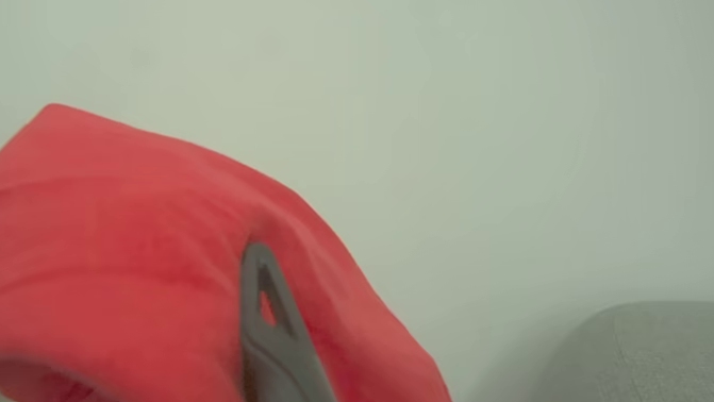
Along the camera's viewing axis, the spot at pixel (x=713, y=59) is 47.6 cm out.
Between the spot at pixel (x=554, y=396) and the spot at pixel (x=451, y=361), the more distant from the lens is the spot at pixel (x=451, y=361).
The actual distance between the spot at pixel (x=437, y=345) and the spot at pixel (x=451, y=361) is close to 2.6 cm.
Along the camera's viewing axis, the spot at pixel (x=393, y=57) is 52.8 cm out.
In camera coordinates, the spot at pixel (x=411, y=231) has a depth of 58.7 cm.
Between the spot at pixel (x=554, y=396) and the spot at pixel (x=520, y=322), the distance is 11.9 cm.
